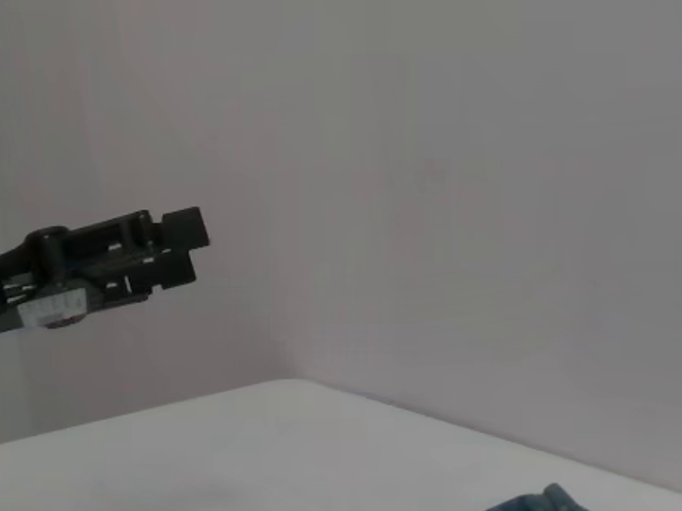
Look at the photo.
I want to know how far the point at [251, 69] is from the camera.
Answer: Approx. 33.0 in
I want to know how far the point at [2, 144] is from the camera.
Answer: Approx. 52.1 in
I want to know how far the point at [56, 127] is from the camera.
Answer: Approx. 46.4 in
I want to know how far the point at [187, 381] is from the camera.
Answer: Approx. 39.8 in
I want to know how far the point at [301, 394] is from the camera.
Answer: Approx. 33.6 in
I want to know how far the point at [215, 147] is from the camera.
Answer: Approx. 35.5 in
